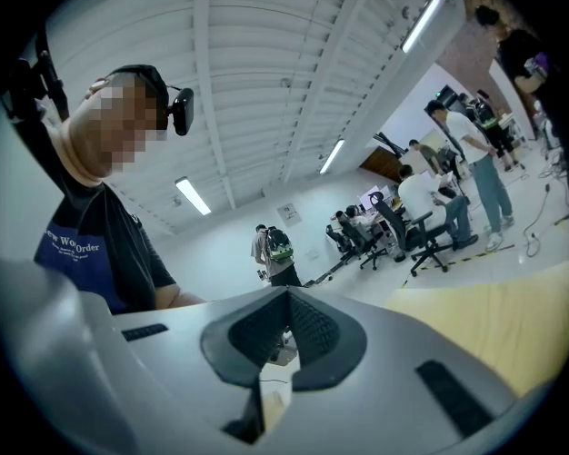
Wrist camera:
(1) Identify the one closer to the camera: the point at (265,183) or the point at (390,198).
Solution: point at (390,198)
(2) How far into the scene is the point at (202,248), counting from the camera (m)? No need to be exact. Number only.
Solution: 3.2
(3) Tell me how much more distant the point at (276,179) is than the point at (200,105). Measure in m. No need to be exact. Number only.
Solution: 2.7
(4) What's the camera's distance to the point at (286,212) (m)? No need to be exact. Number only.
Solution: 3.8
(5) From this vantage point, how far off is the point at (228,105) (m)? No need to be exact. Number only.
Solution: 1.4
(6) What is the true 3D distance from the point at (276,179) to the point at (228,105) (m)? No need to be exact. Number only.
Solution: 2.6
(7) How much is the distance from the point at (202,248) to the point at (265,183) (m)? No need to be exact. Number only.
Solution: 2.5
